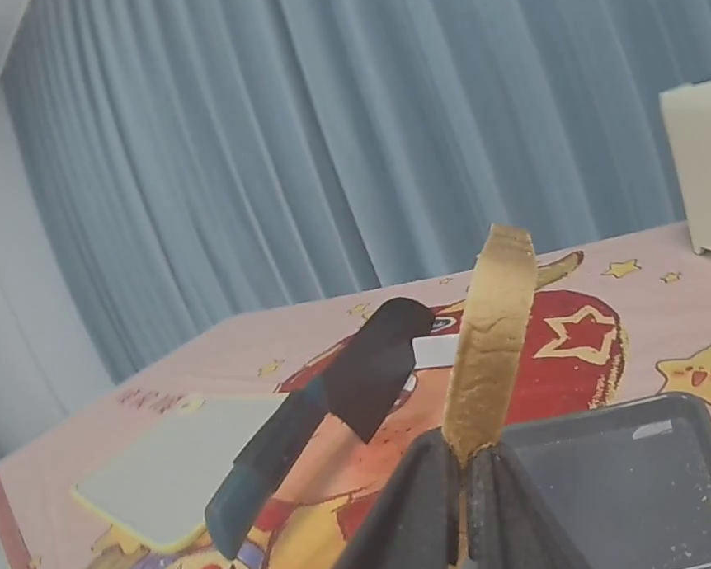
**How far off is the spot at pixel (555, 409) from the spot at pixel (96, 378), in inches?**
About 152.8 in.

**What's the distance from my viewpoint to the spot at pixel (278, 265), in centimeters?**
About 158.1 cm from the camera.

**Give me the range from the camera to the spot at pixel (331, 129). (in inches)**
I'd say 46.3 in.

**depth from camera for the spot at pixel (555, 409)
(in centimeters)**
24.7 cm from the camera.

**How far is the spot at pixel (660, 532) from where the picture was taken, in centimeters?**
Its depth is about 13.5 cm.

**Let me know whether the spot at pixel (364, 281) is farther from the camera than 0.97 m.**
Yes.

